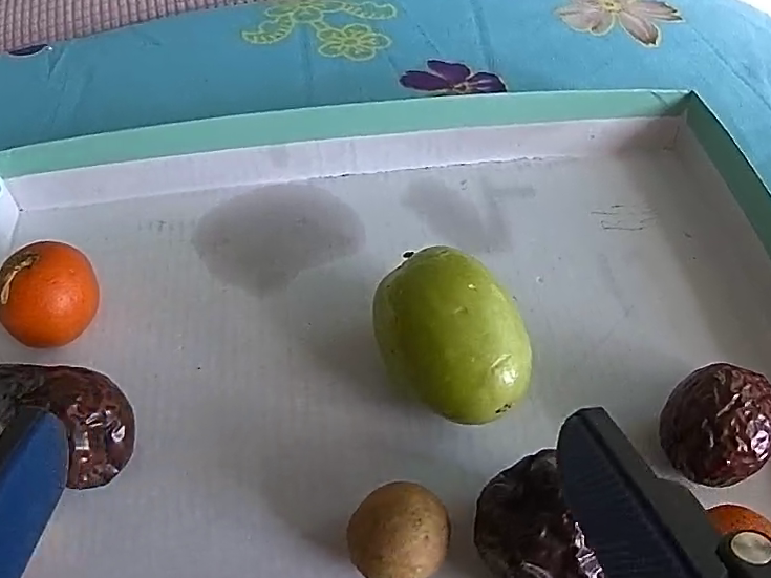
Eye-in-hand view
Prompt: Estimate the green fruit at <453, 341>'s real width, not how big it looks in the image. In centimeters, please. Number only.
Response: 4.9

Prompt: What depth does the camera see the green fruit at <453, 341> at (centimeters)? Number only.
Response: 16.0

